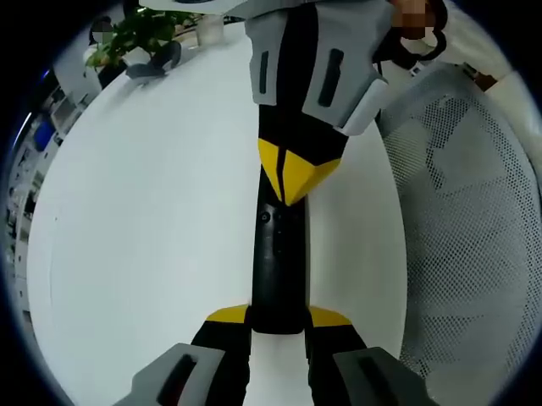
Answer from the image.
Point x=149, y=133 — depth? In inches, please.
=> 7.6
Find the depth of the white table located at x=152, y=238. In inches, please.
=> 5.6
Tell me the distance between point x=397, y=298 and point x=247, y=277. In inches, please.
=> 5.3
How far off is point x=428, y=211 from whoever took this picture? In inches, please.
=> 5.9
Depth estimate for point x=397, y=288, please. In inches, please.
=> 5.0
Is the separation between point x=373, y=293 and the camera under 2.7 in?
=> nope
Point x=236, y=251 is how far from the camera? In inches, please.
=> 5.5
